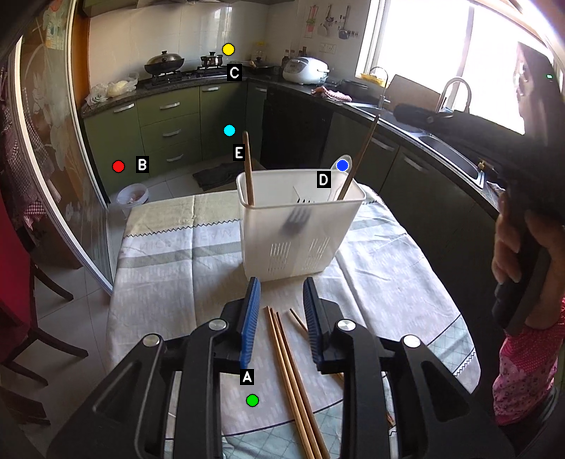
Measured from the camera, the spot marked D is 256 millimeters away.
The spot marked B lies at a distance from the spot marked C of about 1465 millimeters.
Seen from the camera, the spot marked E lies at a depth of 1643 millimeters.
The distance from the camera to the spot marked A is 204 millimeters.
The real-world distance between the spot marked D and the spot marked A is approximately 312 millimeters.
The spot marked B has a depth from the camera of 1215 millimeters.
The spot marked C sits 1482 millimeters from the camera.
